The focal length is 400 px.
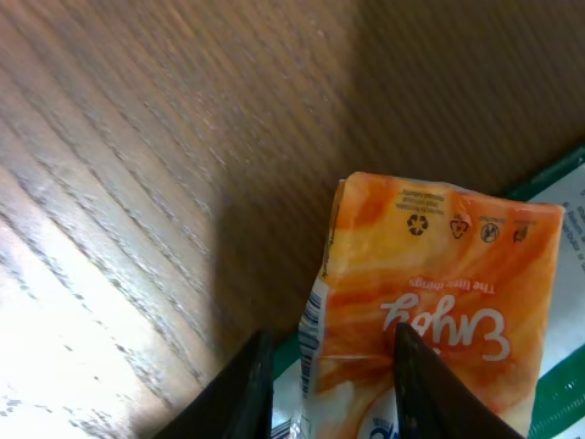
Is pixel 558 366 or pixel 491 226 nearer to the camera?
pixel 491 226

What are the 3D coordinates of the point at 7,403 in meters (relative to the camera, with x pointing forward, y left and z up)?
(0.105, 0.071, -0.046)

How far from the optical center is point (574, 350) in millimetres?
115

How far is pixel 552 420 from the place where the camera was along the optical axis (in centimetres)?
11.6

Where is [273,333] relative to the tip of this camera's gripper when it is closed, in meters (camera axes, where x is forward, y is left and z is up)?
(0.017, 0.013, 0.002)

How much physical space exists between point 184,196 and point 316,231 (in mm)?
36

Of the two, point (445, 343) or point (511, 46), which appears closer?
point (445, 343)

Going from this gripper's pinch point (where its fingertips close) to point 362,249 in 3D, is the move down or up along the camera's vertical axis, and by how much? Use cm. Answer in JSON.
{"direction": "up", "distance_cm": 2.8}

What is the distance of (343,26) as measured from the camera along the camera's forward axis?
104 mm

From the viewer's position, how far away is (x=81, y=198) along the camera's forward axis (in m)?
0.101

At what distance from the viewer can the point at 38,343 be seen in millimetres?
104

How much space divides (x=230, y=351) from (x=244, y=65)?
7.7cm

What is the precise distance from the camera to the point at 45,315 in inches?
4.07

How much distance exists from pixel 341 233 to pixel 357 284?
0.038ft

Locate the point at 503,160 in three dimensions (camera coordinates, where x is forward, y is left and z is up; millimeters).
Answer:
(115, -64, 18)

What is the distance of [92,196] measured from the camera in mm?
101

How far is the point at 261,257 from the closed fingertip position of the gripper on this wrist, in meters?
0.032

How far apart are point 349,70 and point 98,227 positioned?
0.076 meters

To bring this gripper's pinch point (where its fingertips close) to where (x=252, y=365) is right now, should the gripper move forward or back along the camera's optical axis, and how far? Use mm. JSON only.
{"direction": "back", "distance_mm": 19}

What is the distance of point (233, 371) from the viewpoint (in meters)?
0.073

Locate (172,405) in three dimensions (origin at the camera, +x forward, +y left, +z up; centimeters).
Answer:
(11.1, 3.2, -5.1)

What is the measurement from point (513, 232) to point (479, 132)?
4.1cm

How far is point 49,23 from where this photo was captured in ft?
0.313

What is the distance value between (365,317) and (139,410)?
0.225 feet

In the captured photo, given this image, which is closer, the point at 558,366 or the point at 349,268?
the point at 349,268
